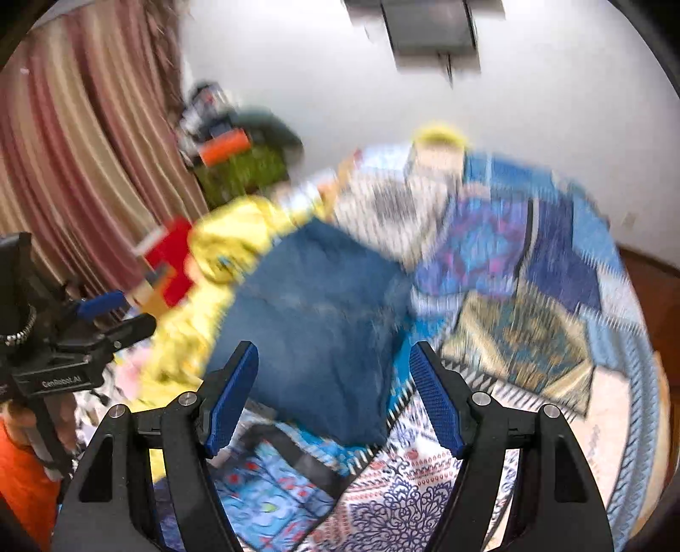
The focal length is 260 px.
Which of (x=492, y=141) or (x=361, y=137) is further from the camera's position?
(x=361, y=137)

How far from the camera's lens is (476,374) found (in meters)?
0.24

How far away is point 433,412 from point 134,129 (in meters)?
1.91

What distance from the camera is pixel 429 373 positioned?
3.69 inches

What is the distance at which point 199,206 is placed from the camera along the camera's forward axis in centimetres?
161.5

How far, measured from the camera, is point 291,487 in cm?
20.2

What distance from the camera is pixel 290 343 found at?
289mm

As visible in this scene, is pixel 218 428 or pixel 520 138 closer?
pixel 218 428

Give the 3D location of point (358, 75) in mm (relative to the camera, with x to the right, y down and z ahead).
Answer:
(140, -1098, 1078)

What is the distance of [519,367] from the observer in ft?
0.75

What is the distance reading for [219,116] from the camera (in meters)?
1.22

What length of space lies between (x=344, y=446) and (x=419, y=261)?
33.8cm

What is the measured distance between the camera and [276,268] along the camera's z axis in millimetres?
365

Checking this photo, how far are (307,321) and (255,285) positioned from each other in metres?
0.10

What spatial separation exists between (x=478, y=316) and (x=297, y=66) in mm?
1610

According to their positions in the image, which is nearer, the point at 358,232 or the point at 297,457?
the point at 297,457

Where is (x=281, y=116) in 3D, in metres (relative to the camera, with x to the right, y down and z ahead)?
(-0.333, -1.084, 1.456)
